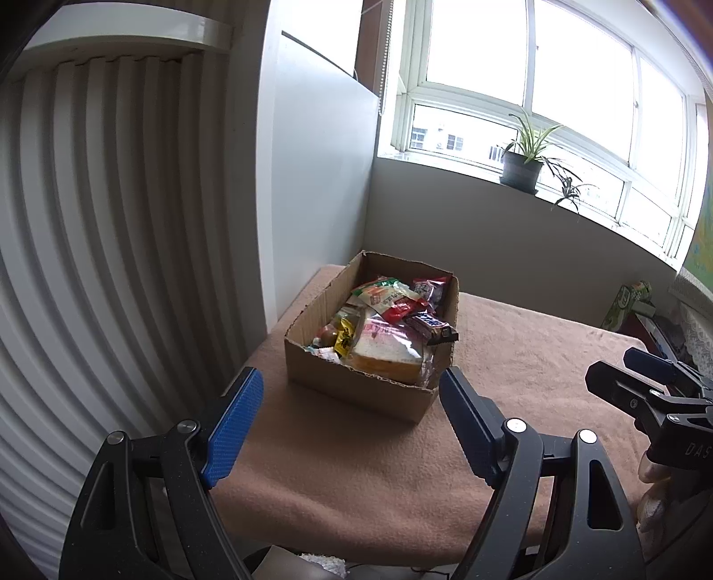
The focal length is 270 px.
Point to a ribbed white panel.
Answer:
(112,246)

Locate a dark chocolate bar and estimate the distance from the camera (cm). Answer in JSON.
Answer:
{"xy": [432, 326], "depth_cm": 29.7}

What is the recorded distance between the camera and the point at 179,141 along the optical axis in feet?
0.818

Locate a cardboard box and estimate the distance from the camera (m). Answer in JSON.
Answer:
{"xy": [357, 388], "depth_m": 0.259}

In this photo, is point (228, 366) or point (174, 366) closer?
point (174, 366)

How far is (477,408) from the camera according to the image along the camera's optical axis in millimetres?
82

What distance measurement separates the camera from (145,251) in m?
0.269

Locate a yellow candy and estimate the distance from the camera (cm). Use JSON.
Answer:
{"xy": [343, 339], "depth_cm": 32.9}

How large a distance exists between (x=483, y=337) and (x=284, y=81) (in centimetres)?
45.3

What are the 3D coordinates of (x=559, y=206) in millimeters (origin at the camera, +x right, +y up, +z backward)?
(710, 306, -701)

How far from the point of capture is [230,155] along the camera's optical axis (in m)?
0.242

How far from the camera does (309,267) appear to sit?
49.6 centimetres

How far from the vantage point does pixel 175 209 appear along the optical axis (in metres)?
0.295

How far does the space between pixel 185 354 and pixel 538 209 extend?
1040 millimetres

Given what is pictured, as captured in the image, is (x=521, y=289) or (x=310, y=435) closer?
(x=310, y=435)

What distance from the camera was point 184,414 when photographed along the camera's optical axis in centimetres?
38.5

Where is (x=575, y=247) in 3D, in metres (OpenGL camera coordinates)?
(0.817, 0.177, -0.742)

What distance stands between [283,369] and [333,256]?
1.254 ft

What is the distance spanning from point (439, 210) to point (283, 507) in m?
0.882

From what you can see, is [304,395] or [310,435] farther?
[304,395]

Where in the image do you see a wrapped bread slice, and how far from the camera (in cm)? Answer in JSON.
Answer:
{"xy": [388, 353], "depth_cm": 30.2}

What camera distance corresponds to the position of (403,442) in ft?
0.809

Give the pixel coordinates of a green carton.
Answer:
(624, 304)
